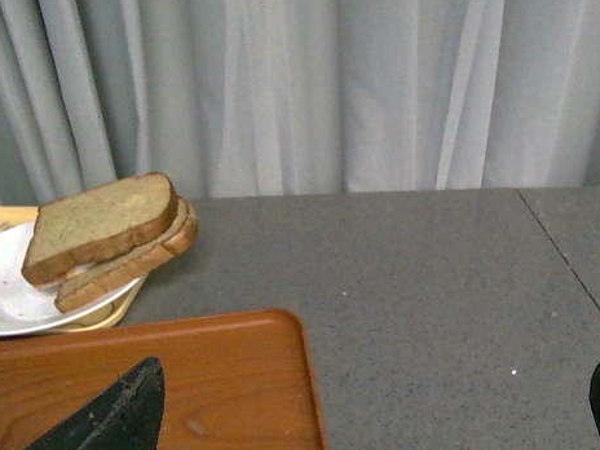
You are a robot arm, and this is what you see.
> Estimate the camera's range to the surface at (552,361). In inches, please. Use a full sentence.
In camera coordinates, the surface at (552,361) has a depth of 16 in.
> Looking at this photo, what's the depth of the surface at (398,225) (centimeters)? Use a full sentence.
From the lens, the surface at (398,225) is about 62 cm away.
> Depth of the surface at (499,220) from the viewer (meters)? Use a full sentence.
The camera sees the surface at (499,220) at a depth of 0.62 m.
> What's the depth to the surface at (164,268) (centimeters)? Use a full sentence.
Seen from the camera, the surface at (164,268) lies at a depth of 57 cm.
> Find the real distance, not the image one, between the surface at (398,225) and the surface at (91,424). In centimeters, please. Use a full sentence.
The distance of the surface at (398,225) from the surface at (91,424) is about 56 cm.
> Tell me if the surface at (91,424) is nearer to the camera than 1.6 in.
no
